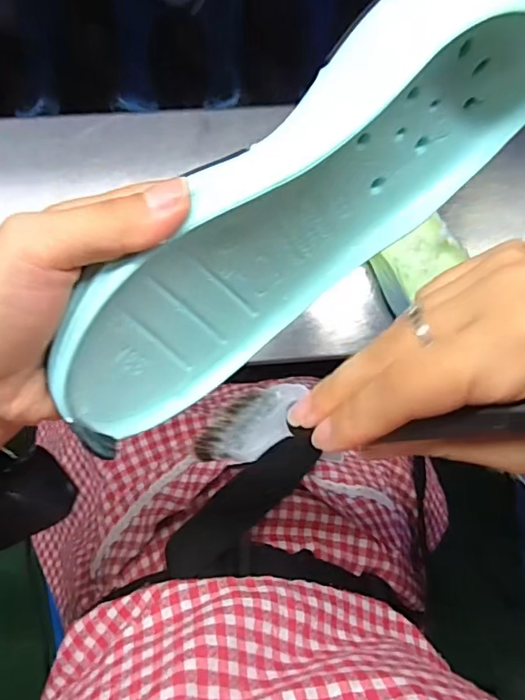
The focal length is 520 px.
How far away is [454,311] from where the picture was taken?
15.4 centimetres

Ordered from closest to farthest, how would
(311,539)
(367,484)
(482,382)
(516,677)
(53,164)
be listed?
(482,382) < (311,539) < (367,484) < (53,164) < (516,677)

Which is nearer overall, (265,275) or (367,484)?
(265,275)

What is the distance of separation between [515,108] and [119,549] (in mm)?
337

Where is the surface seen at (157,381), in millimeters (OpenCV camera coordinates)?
(-46, 15, 227)

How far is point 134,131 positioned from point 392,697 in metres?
0.485

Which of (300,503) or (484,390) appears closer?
(484,390)

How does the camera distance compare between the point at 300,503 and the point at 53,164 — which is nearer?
the point at 300,503

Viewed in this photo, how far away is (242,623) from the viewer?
23.6cm

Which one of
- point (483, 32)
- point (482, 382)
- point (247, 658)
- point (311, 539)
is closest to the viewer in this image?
point (482, 382)

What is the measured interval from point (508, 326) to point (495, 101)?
4.85 inches

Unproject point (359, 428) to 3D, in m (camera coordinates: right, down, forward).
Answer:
(0.030, 0.025, 0.164)

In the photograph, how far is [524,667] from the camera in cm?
104.2

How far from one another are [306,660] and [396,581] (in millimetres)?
142

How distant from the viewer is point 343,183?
0.706 feet

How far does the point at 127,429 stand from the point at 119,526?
0.598 feet

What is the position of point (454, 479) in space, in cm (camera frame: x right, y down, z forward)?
(43.5, 29.8, 116.8)

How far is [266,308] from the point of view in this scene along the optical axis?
24.3 centimetres

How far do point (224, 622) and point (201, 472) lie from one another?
134 mm

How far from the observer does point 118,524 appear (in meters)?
0.369

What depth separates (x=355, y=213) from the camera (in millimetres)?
228

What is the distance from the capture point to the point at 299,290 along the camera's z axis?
9.64 inches

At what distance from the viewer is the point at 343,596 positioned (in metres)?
0.288
